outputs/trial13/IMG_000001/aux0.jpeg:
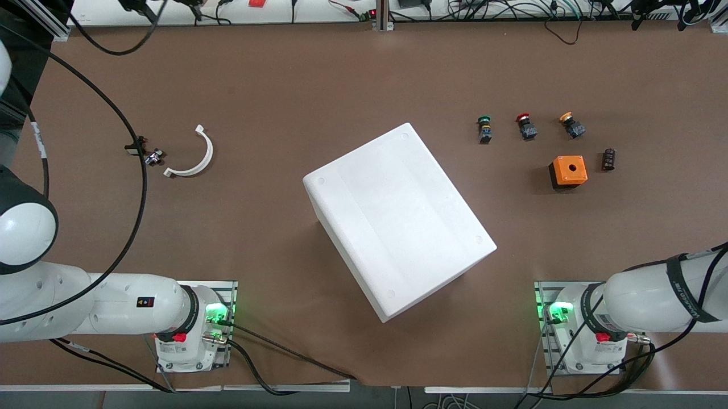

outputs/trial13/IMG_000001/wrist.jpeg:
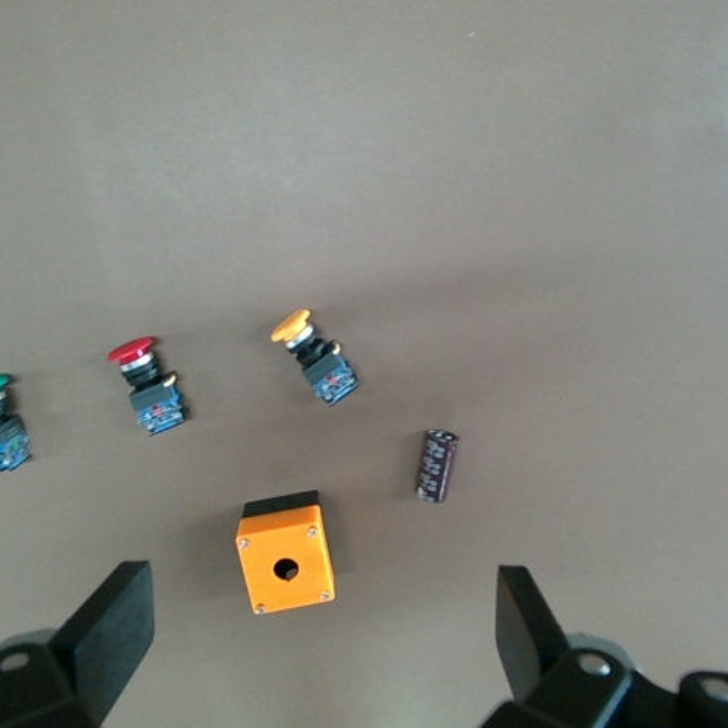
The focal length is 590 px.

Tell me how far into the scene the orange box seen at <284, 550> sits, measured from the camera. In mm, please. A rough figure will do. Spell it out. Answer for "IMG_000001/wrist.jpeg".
four hundred ninety-eight millimetres
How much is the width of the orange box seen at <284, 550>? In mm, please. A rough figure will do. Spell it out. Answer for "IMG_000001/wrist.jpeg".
seventy-seven millimetres
